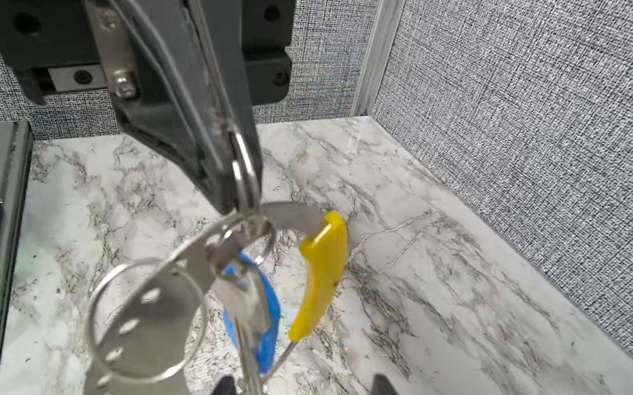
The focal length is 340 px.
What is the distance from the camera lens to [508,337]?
463 mm

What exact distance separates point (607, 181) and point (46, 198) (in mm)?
813

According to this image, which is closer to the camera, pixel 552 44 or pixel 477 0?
pixel 552 44

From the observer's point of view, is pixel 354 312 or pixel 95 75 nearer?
pixel 95 75

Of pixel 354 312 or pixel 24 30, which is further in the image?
pixel 354 312

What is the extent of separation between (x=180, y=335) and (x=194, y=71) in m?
0.054

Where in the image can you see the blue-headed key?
(269,323)

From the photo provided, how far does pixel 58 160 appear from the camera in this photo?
21.25 inches

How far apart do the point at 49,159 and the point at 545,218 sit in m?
0.823

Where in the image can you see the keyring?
[170, 286]

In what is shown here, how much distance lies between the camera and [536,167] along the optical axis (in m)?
0.598

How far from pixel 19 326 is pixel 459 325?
512mm

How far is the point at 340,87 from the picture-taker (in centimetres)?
88.7

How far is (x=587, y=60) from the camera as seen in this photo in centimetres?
51.5

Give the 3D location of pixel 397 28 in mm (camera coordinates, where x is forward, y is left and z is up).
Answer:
(814, -189, 373)

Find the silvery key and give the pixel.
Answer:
(241,308)

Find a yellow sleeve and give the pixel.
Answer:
(321, 276)

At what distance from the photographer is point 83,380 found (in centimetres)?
32.3

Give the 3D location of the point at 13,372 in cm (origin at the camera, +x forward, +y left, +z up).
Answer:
(31.6, 28.8, -15.6)

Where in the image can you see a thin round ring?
(148, 323)

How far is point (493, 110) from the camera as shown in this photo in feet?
2.123

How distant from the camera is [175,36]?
3.03 inches
